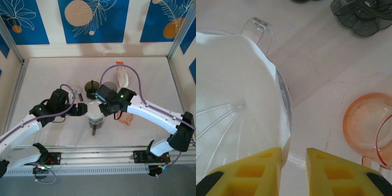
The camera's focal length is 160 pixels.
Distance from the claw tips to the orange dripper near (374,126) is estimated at 219 mm.
